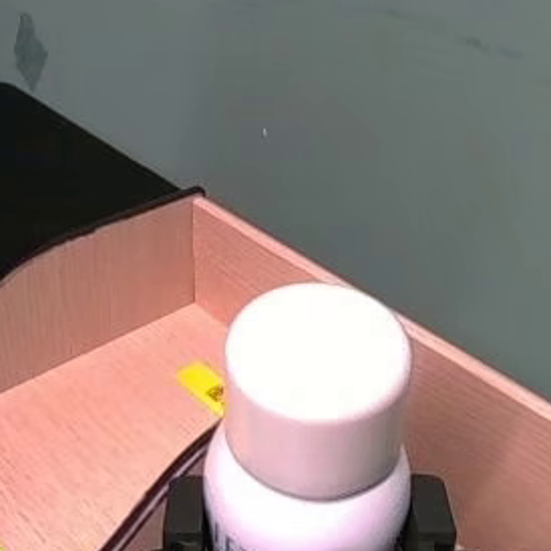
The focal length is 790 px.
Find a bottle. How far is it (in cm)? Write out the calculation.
Location: (306, 477)
Endpoints: (203, 477), (409, 480)
Size in pixels = sqrt((409 - 203)^2 + (480 - 477)^2) = 206 px
Actual size: about 3.8 cm
Depth = focal length * actual size / size in pixels = 790 * 3.8 / 206 = 14.6 cm
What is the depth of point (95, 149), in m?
0.686
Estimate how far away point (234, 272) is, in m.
0.325
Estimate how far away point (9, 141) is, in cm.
69.3
